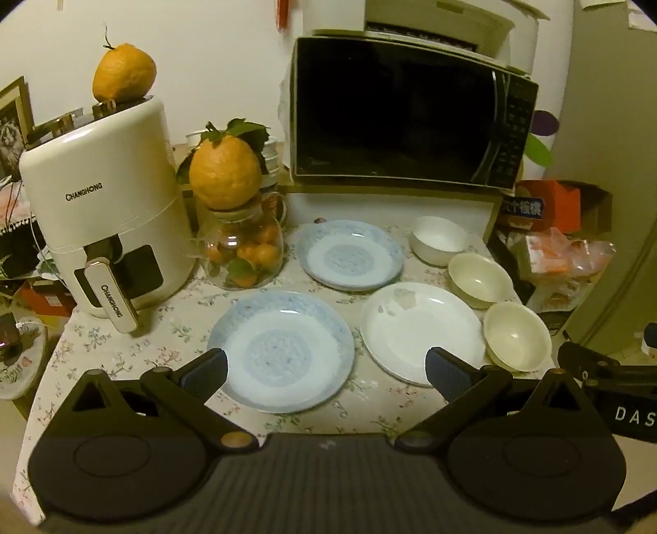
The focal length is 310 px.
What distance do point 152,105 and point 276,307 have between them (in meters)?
0.334

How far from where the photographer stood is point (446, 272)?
514 mm

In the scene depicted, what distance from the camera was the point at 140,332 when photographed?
382 millimetres

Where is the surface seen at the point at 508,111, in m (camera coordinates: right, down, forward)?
(0.335, -0.306, 0.421)

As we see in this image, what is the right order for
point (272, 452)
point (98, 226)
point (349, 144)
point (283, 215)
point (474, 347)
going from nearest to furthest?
point (272, 452)
point (98, 226)
point (474, 347)
point (349, 144)
point (283, 215)

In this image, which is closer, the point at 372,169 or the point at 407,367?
the point at 407,367

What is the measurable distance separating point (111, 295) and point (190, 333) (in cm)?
12.4

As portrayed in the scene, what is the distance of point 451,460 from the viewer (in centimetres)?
5.0

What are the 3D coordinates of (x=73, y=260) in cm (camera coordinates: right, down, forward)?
(-34.5, -2.6, 31.0)

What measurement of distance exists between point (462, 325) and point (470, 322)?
1.3 centimetres

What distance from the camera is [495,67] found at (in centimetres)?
37.0

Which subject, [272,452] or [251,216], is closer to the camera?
[272,452]

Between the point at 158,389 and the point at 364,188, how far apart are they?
0.564m

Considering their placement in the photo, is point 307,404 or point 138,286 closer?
point 307,404

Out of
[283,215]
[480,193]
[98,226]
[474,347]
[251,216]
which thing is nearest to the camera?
[98,226]

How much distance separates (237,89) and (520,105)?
0.657m

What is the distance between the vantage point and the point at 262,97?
2.212ft

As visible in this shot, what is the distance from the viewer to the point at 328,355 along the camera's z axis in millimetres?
379

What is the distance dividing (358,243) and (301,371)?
282 millimetres

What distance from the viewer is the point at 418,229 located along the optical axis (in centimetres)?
55.3

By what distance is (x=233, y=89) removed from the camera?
650mm

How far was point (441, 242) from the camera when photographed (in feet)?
1.842

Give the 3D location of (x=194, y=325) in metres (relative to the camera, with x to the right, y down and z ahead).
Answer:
(-0.186, 0.067, 0.401)
